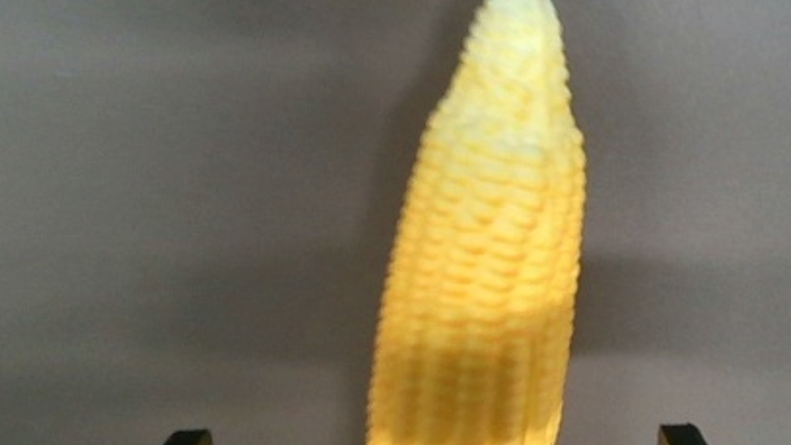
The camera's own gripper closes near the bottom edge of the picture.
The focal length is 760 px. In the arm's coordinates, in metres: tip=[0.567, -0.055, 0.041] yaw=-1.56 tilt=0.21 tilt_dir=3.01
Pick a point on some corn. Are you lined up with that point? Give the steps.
Corn: pixel (477, 306)
Spot straight below the gripper: (439, 438)
Error right in the picture ~ 0.008 m
Error up in the picture ~ 0.035 m
Picture right, in the arm's axes = (cos(yaw), sin(yaw)) = (cos(-1.56), sin(-1.56)) = (0.011, -1.000)
Picture up, in the arm's axes = (-sin(yaw), cos(yaw)) = (1.000, 0.011)
Move = error right * picture right + error up * picture up = 0.008 * (0.011, -1.000) + 0.035 * (1.000, 0.011) = (0.035, -0.008) m
New position = tip + move = (0.567, -0.055) + (0.035, -0.008) = (0.602, -0.063) m
Length of the move = sqrt(0.035**2 + (-0.008)**2) = 0.036 m
Lined up (within 0.02 m)? 0.036 >= 0.02, so no
